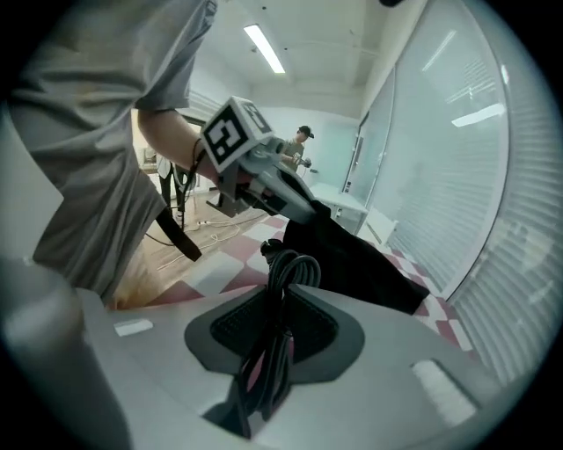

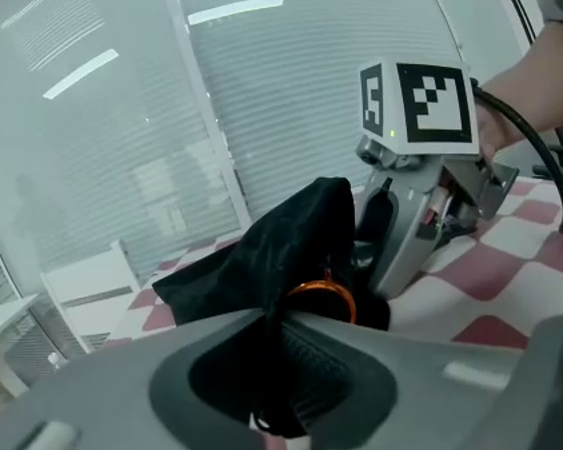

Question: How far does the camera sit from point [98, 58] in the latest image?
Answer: The range from the camera to point [98, 58] in the latest image is 0.33 m.

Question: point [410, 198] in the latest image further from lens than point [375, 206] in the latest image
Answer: Nope.

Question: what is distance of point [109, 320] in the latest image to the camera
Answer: From where the picture was taken, point [109, 320] in the latest image is about 0.43 m away.

